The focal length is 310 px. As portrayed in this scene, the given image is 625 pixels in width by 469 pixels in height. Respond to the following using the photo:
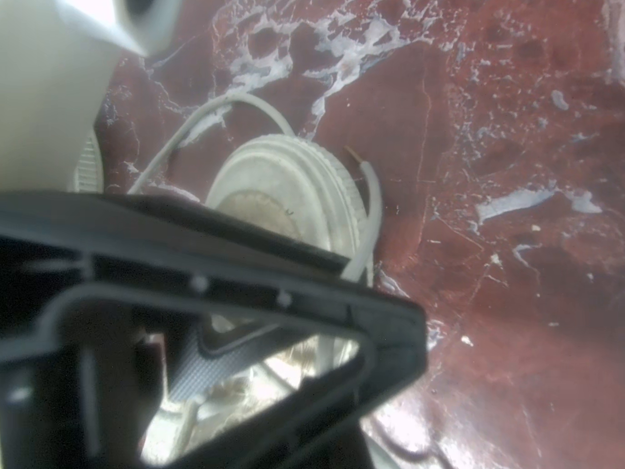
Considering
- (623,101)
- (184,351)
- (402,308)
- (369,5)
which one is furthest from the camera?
(369,5)

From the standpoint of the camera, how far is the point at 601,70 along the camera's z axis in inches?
5.26

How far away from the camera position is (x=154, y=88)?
24.7 centimetres

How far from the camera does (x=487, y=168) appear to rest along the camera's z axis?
0.496 feet

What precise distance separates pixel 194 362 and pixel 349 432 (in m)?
0.063

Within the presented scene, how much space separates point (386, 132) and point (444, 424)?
0.146 meters

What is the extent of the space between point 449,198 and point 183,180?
0.184 metres

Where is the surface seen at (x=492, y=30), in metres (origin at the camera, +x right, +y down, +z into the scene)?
(0.094, -0.099, 0.151)

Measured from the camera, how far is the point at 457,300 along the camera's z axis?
156 millimetres

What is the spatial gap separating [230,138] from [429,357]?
0.588 feet

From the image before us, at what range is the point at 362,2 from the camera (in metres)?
0.180

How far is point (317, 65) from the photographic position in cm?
19.0

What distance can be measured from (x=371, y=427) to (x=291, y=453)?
0.410 ft

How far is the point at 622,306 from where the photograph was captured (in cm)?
13.0

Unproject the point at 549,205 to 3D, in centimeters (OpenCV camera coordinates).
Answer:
(11.2, -1.3, 14.1)

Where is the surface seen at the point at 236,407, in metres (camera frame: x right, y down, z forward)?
(-0.034, 0.072, 0.143)

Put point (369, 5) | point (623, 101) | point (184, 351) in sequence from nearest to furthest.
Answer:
point (184, 351) → point (623, 101) → point (369, 5)

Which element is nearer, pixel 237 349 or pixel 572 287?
pixel 237 349

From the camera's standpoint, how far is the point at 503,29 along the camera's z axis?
149 millimetres

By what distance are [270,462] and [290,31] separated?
0.711ft

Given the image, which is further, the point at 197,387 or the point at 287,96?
the point at 287,96

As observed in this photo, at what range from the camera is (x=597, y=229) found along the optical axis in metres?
0.134
